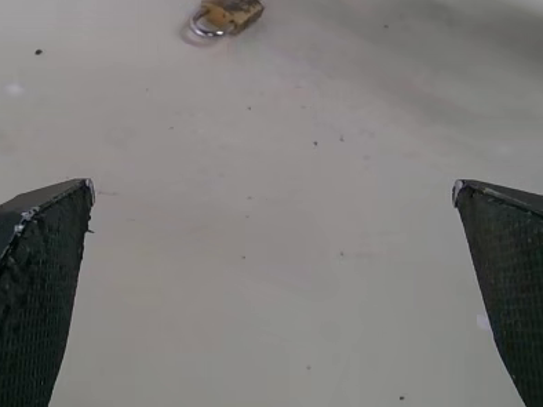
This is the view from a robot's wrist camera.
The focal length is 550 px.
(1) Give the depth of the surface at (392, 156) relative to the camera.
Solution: I'd estimate 228 mm.
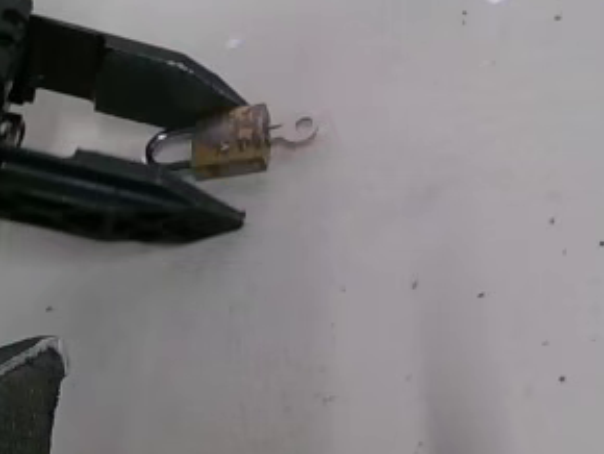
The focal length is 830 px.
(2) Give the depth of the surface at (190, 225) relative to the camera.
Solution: I'd estimate 241 mm.
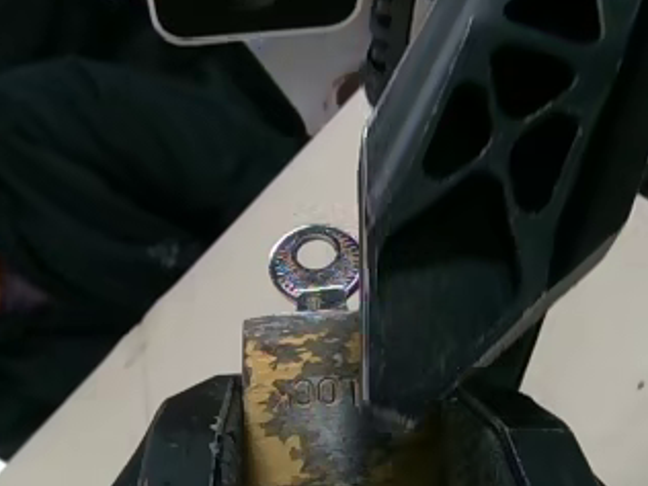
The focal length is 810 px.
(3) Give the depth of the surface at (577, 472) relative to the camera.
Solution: I'd estimate 71 mm.
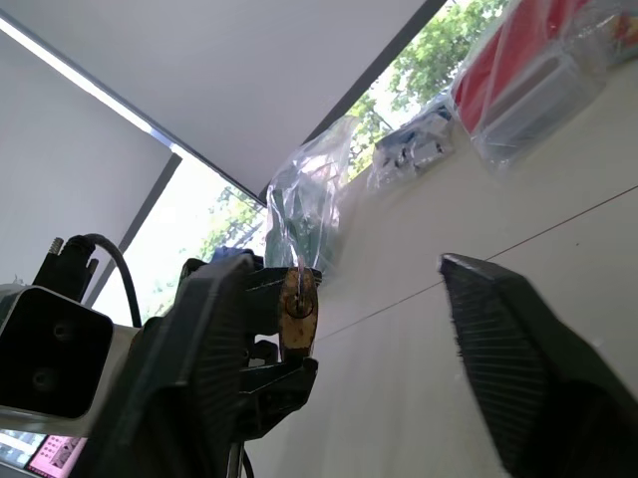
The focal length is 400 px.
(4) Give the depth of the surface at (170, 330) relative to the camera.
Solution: I'd estimate 66 mm.
